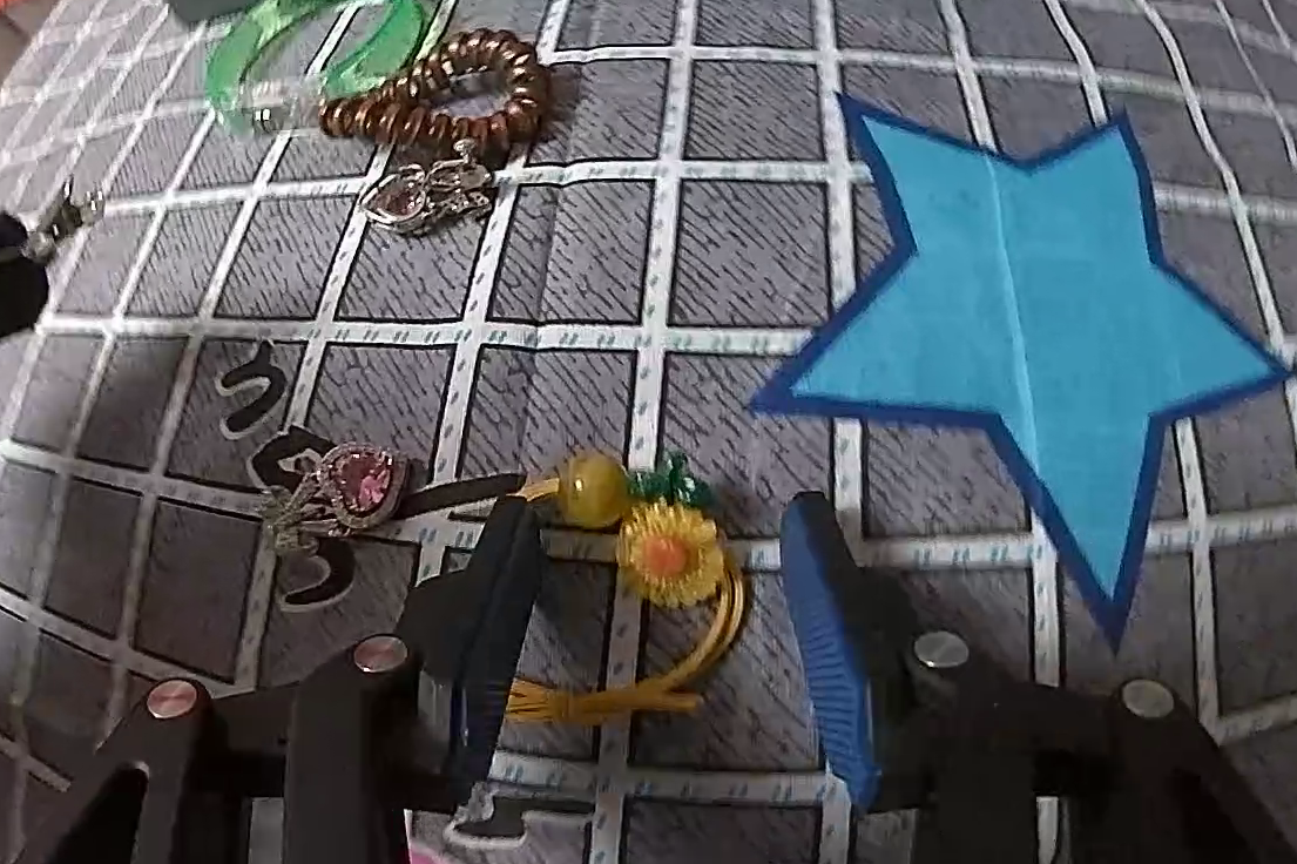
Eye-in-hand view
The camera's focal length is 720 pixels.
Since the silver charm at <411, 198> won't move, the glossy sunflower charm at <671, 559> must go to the left in the image to meet it.
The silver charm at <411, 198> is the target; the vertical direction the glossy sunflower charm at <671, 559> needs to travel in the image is up.
